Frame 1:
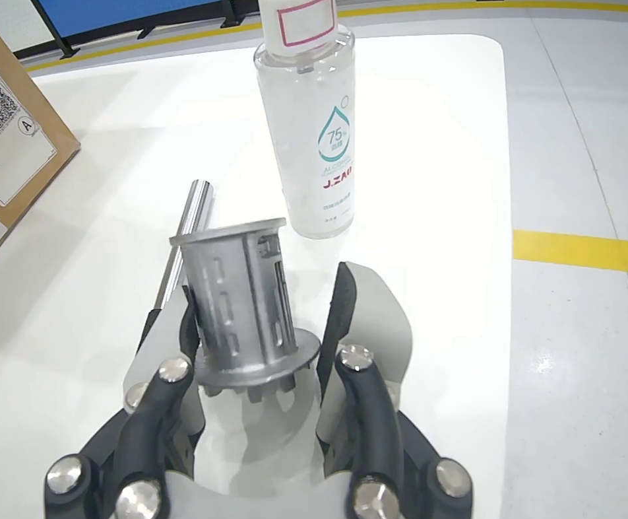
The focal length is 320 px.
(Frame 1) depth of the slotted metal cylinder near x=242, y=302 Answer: Depth: 10.0 cm.
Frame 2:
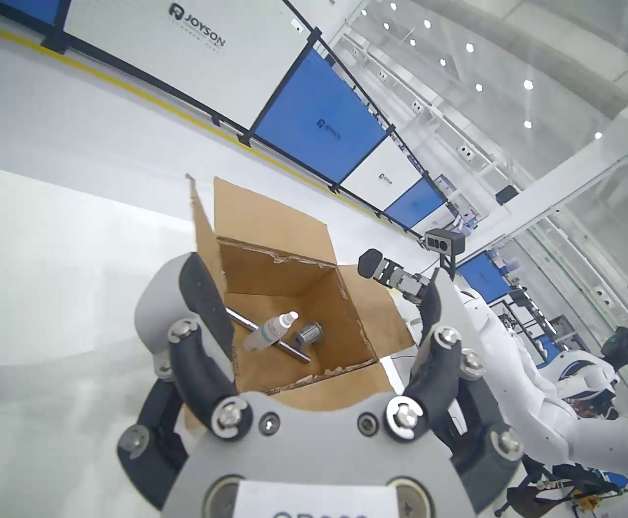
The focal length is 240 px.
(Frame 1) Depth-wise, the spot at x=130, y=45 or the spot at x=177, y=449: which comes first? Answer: The closer one is the spot at x=177, y=449.
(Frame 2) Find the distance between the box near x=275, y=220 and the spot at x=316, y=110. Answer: Roughly 233.1 cm in a straight line.
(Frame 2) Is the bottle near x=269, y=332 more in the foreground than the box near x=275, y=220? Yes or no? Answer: Yes.
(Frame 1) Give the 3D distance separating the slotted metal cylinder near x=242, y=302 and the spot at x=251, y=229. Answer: Somewhere around 2.3 cm.
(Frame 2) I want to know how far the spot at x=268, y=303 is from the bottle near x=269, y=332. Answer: Just about 15.8 cm.
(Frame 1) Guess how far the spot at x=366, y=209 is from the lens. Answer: Somewhere near 19.7 cm.
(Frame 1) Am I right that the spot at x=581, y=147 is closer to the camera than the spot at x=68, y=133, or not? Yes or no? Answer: No.
